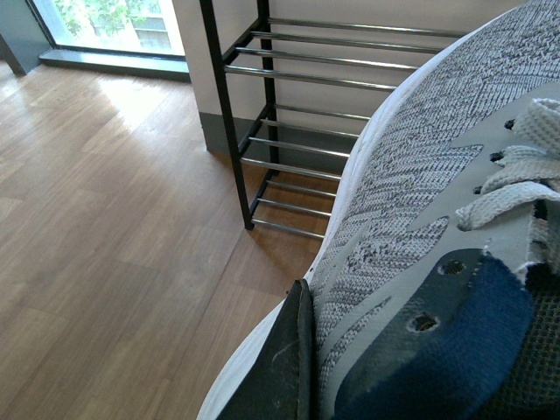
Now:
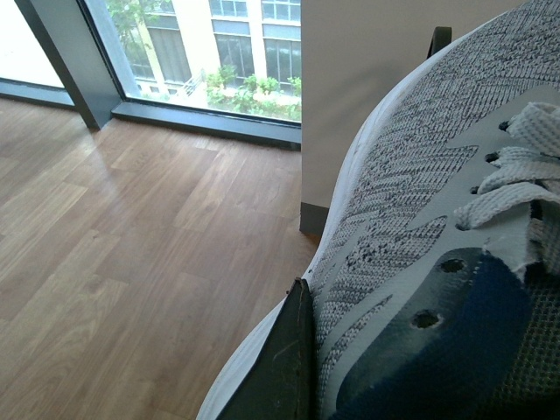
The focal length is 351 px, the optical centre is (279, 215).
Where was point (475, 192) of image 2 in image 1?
on the gripper
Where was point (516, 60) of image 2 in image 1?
moved
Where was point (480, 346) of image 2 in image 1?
on the gripper
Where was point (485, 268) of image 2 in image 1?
on the gripper
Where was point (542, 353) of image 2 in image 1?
on the gripper
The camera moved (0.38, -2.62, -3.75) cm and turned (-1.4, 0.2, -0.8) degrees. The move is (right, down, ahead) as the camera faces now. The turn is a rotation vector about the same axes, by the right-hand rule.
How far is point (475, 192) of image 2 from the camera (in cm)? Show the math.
In image 1: it moves with the camera, so can't triangulate
Depth by eye ≈ 8.1 cm
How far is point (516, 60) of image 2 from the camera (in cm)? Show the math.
In image 1: it moved, so can't triangulate
Depth by eye ≈ 11.1 cm
